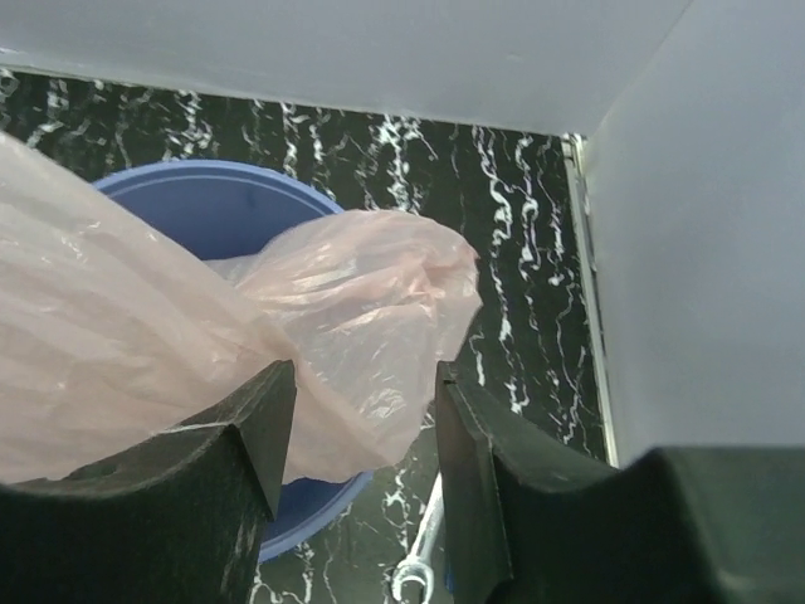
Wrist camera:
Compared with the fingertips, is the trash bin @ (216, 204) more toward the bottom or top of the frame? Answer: top
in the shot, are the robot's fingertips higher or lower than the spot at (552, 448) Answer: higher
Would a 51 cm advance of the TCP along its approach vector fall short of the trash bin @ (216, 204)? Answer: no
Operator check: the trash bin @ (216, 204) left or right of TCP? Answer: left
